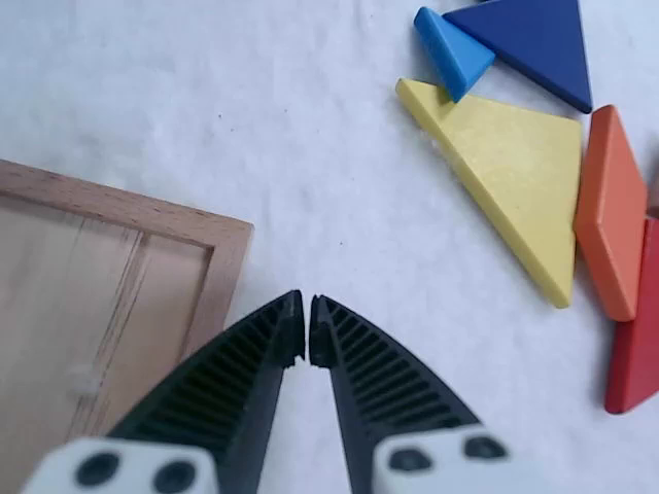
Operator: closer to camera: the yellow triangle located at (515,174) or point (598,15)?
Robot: The yellow triangle located at (515,174) is nearer the lens.
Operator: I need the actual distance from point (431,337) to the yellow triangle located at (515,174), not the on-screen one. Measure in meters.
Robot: roughly 0.064 meters
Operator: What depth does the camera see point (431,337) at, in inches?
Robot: Somewhere near 6.1 inches.
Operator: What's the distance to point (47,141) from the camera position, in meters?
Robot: Looks like 0.158 meters.
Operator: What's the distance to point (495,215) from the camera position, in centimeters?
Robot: 16.0 centimeters or so.
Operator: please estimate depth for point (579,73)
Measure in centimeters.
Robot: I'd say 17.2 centimeters.
